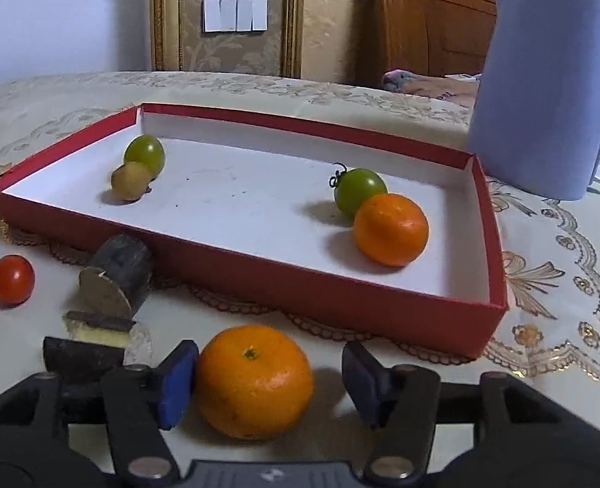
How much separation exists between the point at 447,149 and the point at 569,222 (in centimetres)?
12.9

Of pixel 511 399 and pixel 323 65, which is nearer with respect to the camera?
pixel 511 399

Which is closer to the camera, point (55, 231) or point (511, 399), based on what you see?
point (511, 399)

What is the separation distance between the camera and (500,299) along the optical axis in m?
0.171

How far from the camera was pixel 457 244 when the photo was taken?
25.6cm

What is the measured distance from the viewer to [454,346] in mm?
178

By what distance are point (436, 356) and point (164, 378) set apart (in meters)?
0.131

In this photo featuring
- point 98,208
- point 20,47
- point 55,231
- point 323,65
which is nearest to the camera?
point 55,231

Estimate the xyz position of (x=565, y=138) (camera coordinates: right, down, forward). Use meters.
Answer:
(0.251, -0.098, 0.322)

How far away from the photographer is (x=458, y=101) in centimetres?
95.6

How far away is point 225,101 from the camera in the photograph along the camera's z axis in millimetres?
507

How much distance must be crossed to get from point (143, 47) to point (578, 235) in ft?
3.398

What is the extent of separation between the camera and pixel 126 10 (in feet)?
2.825

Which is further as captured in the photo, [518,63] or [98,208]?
[518,63]

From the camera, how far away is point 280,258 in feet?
0.763

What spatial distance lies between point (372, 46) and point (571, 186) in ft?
3.160

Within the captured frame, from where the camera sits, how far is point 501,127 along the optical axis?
0.357 m

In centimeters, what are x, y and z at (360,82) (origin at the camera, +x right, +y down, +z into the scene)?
(19.5, -50.6, 122.9)

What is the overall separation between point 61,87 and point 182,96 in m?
0.282

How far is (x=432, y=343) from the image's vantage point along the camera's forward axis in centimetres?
18.1

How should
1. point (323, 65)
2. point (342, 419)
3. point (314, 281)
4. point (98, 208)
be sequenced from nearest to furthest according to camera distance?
point (342, 419)
point (314, 281)
point (98, 208)
point (323, 65)

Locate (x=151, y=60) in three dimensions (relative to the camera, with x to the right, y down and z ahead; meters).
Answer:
(-0.352, -0.447, 0.885)

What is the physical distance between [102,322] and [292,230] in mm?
140
